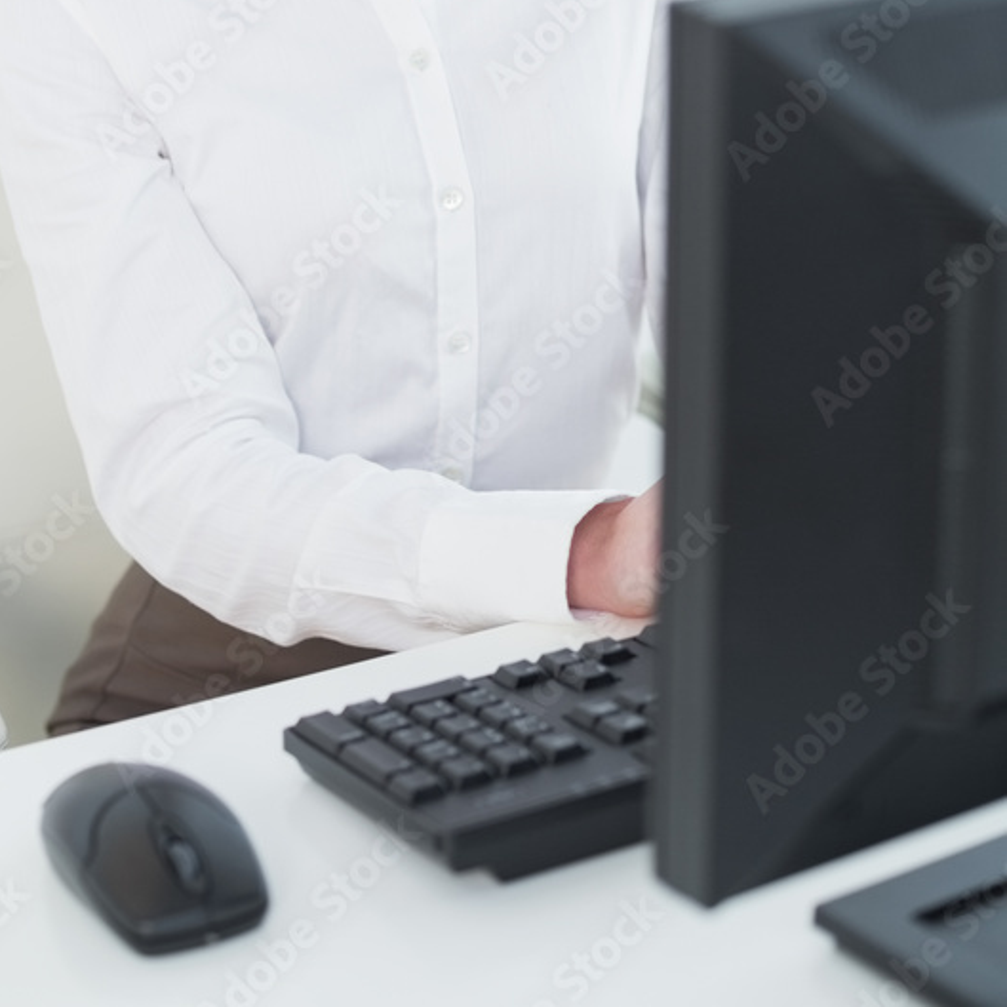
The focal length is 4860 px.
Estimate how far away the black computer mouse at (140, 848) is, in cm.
231.3
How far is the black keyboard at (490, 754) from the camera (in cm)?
236.2
